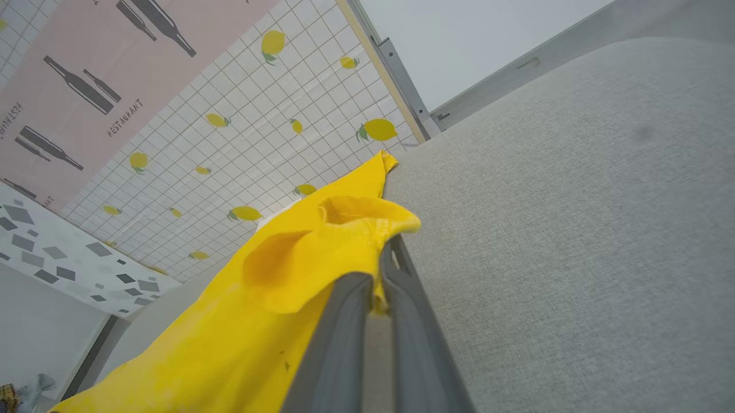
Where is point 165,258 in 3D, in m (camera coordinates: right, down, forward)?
(-0.856, 0.226, 1.175)

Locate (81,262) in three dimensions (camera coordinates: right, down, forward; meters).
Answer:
(-1.215, 0.241, 1.151)

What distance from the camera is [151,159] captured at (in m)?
0.88

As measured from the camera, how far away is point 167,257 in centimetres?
117.2

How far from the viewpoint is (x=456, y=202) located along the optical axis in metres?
0.28

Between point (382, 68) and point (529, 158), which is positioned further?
point (382, 68)

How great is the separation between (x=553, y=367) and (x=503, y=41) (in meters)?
1.01

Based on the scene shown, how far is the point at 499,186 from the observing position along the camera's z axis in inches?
10.38

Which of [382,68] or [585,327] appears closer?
[585,327]

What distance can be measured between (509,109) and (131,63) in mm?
899

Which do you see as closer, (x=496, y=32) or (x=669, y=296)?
(x=669, y=296)

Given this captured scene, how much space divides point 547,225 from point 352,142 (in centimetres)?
73.1

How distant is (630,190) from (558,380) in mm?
144

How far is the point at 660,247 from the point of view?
0.551ft

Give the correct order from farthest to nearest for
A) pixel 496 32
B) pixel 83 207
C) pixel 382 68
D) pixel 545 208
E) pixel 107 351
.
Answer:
1. pixel 107 351
2. pixel 83 207
3. pixel 496 32
4. pixel 382 68
5. pixel 545 208

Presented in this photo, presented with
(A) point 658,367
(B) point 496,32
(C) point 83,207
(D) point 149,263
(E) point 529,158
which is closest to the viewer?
(A) point 658,367

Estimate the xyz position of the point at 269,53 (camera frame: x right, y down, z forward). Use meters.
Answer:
(-0.253, -0.390, 0.718)

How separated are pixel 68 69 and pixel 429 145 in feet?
3.17

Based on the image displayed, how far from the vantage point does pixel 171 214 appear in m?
1.03

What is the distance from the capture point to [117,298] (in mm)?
1325

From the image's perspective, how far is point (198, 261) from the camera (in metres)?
1.20

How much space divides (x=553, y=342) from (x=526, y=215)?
0.10 metres

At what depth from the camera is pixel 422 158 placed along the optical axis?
369 mm
